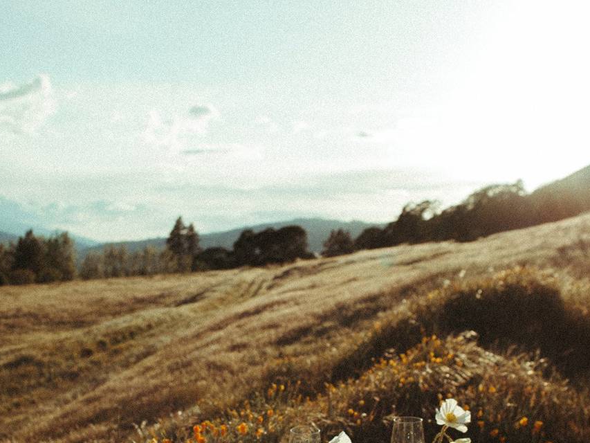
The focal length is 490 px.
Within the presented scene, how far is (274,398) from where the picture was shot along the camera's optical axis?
21.2 ft

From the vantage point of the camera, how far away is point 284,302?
22057 mm

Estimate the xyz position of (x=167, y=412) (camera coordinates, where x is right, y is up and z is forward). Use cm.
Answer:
(-217, -326, 839)

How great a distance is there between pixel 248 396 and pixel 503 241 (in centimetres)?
2248

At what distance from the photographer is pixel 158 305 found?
4697 cm

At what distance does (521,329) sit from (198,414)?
5027mm

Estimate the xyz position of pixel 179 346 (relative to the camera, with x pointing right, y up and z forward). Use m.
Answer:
(-4.40, -4.76, 18.75)

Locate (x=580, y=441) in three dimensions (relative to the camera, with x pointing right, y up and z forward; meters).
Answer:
(2.59, -2.00, 4.52)

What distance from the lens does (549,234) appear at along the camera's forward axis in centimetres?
2203

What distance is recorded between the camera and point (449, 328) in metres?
8.12

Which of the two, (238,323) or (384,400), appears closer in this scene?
(384,400)

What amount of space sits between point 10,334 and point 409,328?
3540 centimetres

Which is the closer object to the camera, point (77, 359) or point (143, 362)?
point (143, 362)

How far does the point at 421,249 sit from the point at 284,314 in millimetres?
23551

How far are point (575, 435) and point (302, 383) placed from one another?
3783 millimetres

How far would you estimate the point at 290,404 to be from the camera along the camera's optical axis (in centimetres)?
568

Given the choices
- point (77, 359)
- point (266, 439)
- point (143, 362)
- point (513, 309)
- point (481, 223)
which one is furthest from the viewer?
point (481, 223)

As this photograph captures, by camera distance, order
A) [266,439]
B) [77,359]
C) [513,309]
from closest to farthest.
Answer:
[266,439], [513,309], [77,359]

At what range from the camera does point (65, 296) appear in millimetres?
49971

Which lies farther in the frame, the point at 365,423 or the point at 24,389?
the point at 24,389

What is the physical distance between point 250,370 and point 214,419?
11.6 ft

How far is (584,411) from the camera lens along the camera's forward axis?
4929 millimetres

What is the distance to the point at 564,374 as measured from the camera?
6387 mm
